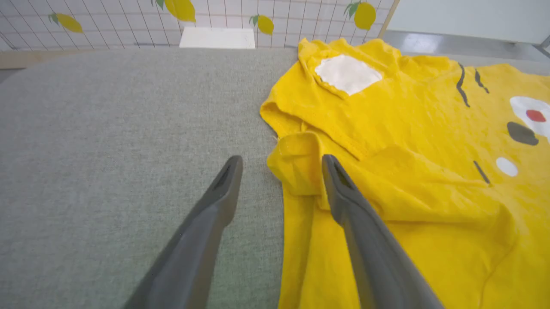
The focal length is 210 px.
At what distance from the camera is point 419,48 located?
1006mm

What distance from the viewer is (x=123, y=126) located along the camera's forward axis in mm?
163

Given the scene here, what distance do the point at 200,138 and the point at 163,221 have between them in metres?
0.06

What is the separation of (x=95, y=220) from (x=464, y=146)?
0.27 m

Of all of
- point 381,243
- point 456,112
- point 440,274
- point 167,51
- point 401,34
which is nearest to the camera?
point 381,243

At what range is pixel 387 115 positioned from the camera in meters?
0.18

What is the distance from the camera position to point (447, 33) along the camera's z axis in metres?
0.96

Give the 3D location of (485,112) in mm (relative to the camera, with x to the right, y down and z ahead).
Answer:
(211, -35, 201)

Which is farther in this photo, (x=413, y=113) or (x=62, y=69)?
(x=62, y=69)

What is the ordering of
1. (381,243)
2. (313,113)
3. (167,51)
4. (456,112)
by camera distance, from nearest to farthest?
1. (381,243)
2. (313,113)
3. (456,112)
4. (167,51)

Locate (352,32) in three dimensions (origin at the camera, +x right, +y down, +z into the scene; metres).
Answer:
(0.278, -0.406, 0.734)

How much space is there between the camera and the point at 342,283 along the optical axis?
103mm

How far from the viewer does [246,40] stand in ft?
2.14

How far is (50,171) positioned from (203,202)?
0.14 meters

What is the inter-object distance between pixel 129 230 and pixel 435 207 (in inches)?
6.77

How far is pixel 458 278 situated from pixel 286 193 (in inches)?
4.13

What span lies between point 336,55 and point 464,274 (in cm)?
21.8

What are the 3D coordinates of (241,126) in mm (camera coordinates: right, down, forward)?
(-26, -17, 168)

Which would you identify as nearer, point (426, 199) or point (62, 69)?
point (426, 199)

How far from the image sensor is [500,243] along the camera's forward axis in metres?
0.11

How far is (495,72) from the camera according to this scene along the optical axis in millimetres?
249

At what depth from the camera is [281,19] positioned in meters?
0.67
